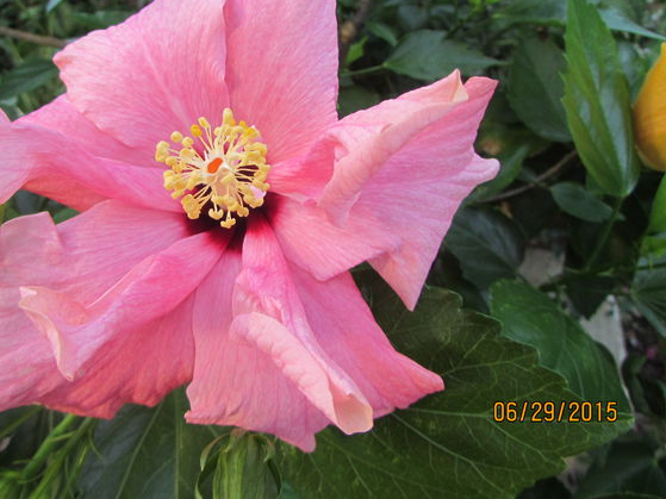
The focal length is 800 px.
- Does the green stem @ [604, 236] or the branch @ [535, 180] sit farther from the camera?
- The branch
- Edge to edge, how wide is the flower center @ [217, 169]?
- 1.1 inches
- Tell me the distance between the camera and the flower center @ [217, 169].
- 7.7 inches
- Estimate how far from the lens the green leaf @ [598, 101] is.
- 9.2 inches
